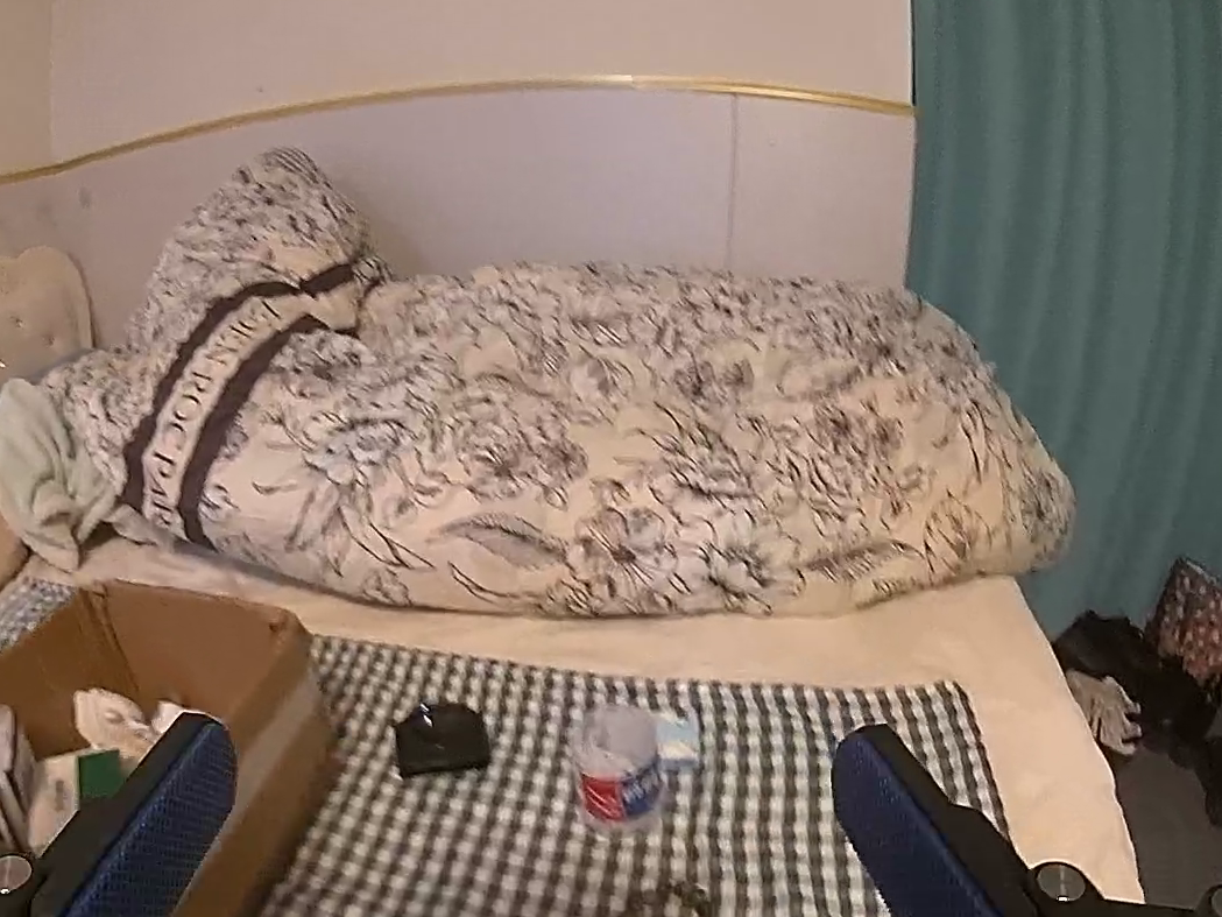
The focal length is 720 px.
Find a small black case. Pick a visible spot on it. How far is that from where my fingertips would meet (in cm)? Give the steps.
Where the fingertips would meet: pixel (543, 714), depth ≈ 12.9 cm
Small black case: pixel (438, 740), depth ≈ 53.9 cm
Ahead = object depth - fingertip depth = 53.9 - 12.9 = 41.0 cm
Right of the fingertips ≈ -7.8 cm
Down from the fingertips ≈ 13.8 cm
Straight-line distance = sqrt(ahead^2 + right^2 + down^2) = sqrt(41.0^2 + (-7.8)^2 + 13.8^2) = 44.0 cm
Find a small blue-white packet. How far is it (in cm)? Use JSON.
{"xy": [679, 740], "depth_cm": 53.1}
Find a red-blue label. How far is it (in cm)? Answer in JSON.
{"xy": [622, 791], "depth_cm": 44.8}
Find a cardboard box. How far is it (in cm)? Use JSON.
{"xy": [269, 702], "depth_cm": 43.1}
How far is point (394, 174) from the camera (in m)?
1.305
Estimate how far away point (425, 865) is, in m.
0.462
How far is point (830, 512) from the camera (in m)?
0.680
